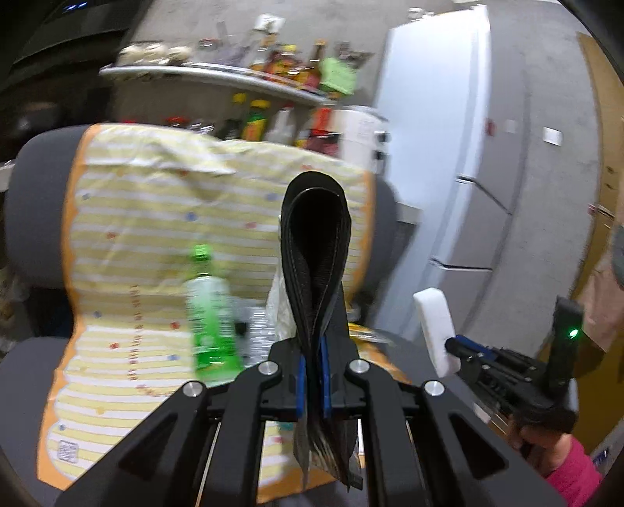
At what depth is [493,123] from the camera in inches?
19.07

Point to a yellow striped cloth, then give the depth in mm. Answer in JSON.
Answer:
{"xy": [148, 218], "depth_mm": 305}

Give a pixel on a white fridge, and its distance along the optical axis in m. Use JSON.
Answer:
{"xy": [449, 156], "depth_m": 0.600}

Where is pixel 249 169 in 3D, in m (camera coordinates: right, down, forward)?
(-0.102, -0.153, 0.364)

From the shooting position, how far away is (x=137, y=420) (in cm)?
18.5

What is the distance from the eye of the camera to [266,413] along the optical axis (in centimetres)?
6.5

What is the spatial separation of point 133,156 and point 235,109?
54.3 cm

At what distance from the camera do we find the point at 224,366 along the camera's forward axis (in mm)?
262

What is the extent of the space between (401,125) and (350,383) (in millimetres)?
950

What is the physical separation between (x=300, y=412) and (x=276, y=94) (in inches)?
34.58

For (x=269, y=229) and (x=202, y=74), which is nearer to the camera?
(x=269, y=229)

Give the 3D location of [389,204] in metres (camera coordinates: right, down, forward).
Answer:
(0.182, -0.137, 0.532)

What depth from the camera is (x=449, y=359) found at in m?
0.234

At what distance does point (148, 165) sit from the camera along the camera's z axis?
29.1 cm

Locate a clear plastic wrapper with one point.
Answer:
[281,304]

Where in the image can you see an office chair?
(35, 203)

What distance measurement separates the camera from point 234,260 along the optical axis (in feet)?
1.247

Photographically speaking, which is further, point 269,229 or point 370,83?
point 370,83

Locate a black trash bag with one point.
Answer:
(316,242)

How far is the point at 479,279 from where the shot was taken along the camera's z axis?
0.821 m

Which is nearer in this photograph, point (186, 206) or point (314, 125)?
point (186, 206)

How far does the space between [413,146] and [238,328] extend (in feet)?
2.608

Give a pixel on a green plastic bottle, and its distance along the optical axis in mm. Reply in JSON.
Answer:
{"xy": [209, 312], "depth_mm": 287}
